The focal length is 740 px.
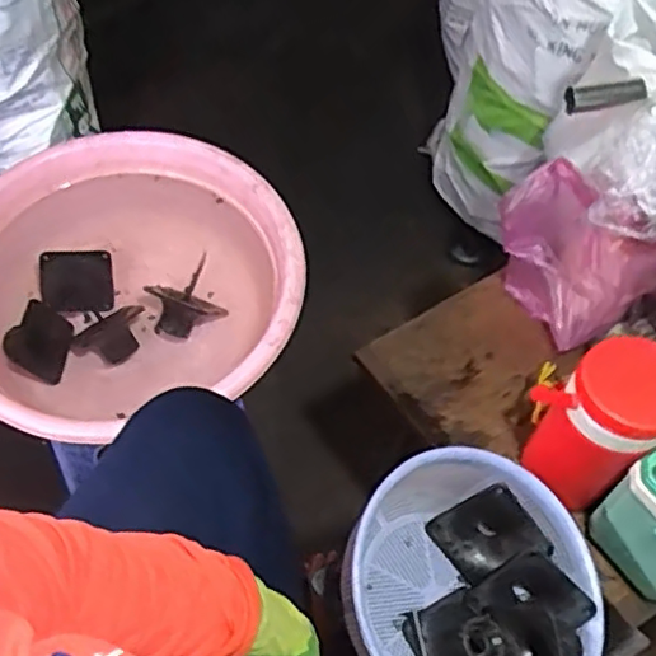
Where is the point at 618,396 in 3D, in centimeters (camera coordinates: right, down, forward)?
(27.7, 6.8, 74.5)

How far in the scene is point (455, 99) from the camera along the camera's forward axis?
1499 millimetres

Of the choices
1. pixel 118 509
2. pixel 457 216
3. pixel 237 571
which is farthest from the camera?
pixel 457 216

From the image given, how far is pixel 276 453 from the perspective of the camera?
1261mm

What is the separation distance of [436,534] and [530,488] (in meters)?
0.103

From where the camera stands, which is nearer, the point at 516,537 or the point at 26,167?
the point at 516,537

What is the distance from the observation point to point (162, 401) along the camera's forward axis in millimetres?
663

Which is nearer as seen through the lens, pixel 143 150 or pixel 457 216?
pixel 143 150

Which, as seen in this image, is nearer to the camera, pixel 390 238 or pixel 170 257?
pixel 170 257

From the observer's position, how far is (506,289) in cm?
103.0

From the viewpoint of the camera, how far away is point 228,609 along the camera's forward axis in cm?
51.8

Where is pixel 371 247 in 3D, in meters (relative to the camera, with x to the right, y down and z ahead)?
(0.093, -0.173, 1.698)

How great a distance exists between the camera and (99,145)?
1001 mm

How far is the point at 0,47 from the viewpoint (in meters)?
1.435

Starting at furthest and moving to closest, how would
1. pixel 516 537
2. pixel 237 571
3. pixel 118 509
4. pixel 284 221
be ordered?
pixel 284 221
pixel 516 537
pixel 118 509
pixel 237 571

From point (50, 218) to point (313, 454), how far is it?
0.573 metres

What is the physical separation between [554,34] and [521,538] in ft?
2.439

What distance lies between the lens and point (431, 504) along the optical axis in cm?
76.8

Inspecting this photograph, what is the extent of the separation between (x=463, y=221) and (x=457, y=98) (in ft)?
0.811

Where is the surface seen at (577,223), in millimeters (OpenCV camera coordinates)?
(298, -122, 957)

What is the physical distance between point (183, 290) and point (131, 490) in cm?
36.7

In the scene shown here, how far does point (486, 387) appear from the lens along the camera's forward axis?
0.955m

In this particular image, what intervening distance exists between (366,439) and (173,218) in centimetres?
50.9
